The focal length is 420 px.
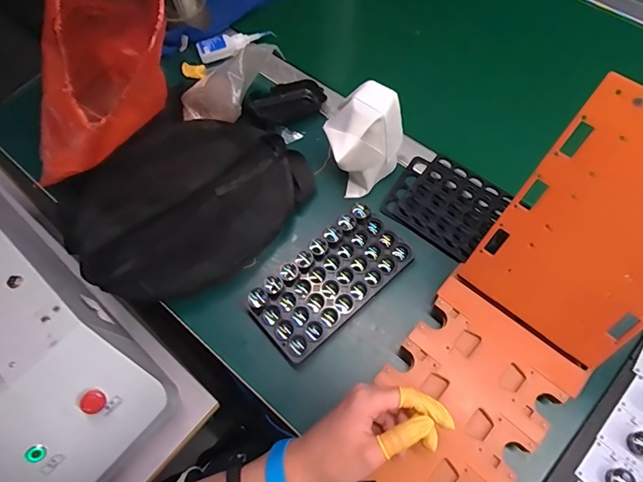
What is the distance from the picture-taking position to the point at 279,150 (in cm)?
55.4

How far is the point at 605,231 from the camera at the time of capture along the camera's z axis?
380 millimetres

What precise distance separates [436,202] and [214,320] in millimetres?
316

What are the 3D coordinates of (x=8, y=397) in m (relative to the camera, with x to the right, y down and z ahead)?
(-0.378, 0.189, 0.513)

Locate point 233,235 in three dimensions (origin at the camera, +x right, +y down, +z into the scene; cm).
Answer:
(-11.3, -0.8, 54.0)

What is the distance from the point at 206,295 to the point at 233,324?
0.05 metres

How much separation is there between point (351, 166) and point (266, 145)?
0.390 ft

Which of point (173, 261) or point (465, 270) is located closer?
point (465, 270)

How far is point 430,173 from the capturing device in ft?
1.83

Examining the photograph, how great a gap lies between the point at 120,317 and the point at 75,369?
22.5cm

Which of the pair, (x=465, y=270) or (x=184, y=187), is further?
(x=184, y=187)

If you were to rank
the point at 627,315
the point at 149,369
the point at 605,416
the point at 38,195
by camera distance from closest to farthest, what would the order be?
the point at 627,315, the point at 605,416, the point at 149,369, the point at 38,195

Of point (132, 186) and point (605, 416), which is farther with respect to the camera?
point (132, 186)

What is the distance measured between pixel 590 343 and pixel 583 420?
95 millimetres

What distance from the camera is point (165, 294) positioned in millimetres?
523

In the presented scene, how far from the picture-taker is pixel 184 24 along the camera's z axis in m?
0.68

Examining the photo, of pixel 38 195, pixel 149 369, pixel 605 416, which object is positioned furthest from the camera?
pixel 38 195

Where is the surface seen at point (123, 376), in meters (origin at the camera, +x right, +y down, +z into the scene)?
(-0.267, 0.183, 0.570)

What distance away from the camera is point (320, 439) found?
1.237 feet

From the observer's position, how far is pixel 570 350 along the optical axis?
1.394 ft

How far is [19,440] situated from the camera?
1.717 ft

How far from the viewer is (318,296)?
496 mm

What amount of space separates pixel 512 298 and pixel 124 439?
535 millimetres
